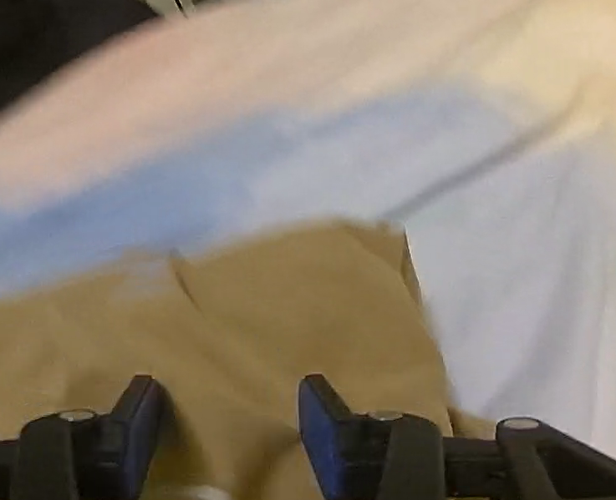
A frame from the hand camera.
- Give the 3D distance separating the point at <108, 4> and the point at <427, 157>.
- Around 506 millimeters.
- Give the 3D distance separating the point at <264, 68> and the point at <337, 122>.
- Around 121 millimeters.
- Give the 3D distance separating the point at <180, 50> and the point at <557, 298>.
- Around 423 millimeters.
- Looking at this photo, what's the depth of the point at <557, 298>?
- 217 millimeters, roughly.
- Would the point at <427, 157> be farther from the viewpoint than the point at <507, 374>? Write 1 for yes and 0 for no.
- 1
